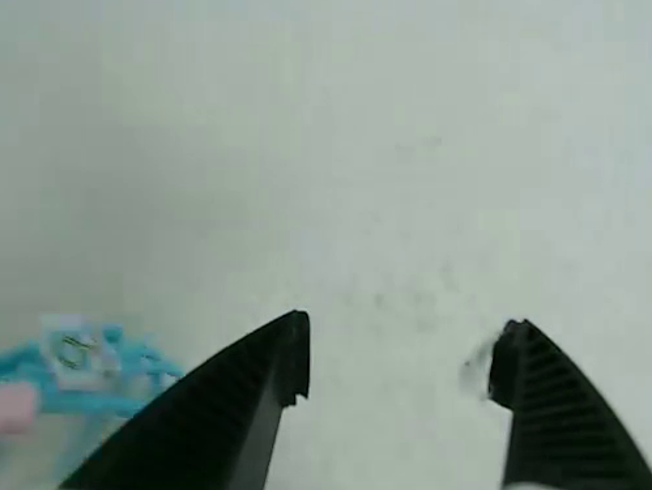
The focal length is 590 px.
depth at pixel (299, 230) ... 12.2 inches
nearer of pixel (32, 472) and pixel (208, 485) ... Pixel (208, 485)
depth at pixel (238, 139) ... 12.6 inches
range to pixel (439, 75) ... 11.9 inches
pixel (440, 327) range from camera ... 11.4 inches
